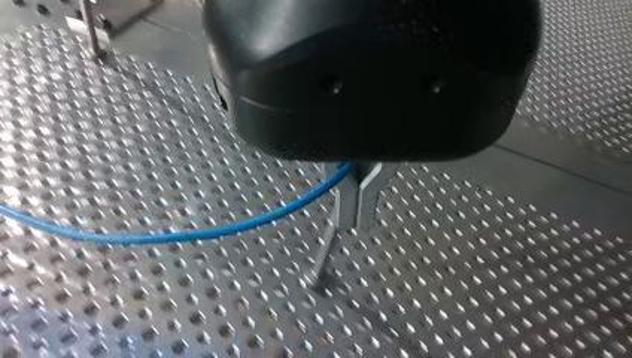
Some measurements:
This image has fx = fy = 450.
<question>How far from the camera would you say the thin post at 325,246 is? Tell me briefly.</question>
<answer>Close to 28.7 cm.</answer>
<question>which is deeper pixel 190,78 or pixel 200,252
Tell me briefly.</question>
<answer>Looks like pixel 190,78.</answer>
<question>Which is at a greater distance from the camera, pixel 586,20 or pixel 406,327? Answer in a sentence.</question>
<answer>The more distant is pixel 586,20.</answer>
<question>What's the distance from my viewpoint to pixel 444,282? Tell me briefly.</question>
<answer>Roughly 33.5 cm.</answer>
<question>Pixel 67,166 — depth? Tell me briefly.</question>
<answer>Looks like 34.9 cm.</answer>
